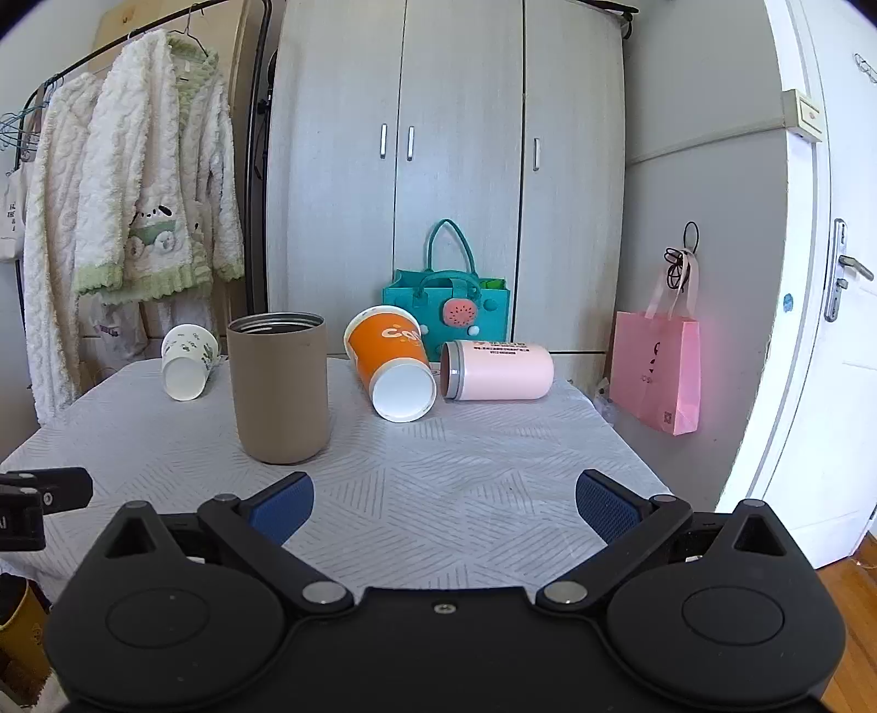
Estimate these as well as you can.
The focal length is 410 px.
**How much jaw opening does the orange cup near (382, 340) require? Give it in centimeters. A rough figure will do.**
7 centimeters

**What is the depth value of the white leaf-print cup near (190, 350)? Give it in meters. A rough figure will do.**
0.37 meters

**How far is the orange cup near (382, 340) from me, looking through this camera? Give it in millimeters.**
393 millimeters

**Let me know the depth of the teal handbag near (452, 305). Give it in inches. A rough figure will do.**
36 inches

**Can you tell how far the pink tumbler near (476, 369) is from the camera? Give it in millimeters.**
399 millimeters

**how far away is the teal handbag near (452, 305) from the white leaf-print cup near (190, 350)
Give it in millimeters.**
629 millimeters

